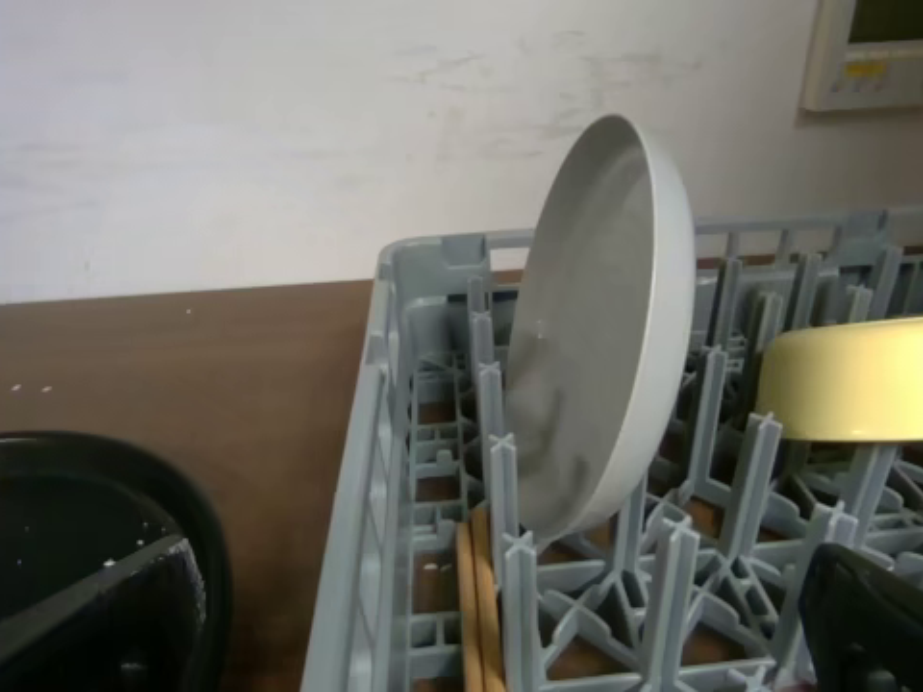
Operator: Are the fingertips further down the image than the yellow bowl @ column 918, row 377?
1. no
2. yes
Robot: 2
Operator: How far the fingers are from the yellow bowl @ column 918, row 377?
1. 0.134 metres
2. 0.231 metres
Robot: 2
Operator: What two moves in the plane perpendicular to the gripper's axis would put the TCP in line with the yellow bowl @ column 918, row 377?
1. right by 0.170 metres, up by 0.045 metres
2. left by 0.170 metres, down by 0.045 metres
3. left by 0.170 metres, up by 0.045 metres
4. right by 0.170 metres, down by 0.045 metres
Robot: 4
